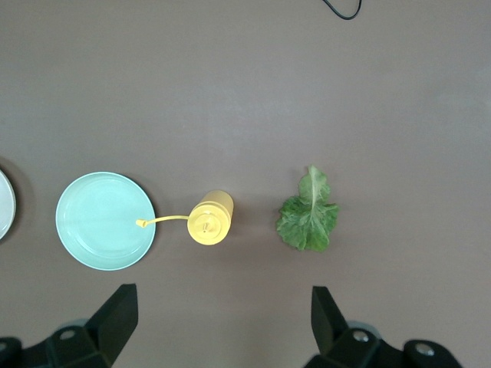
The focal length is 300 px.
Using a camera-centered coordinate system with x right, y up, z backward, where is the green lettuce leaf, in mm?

(116, -74, -588)

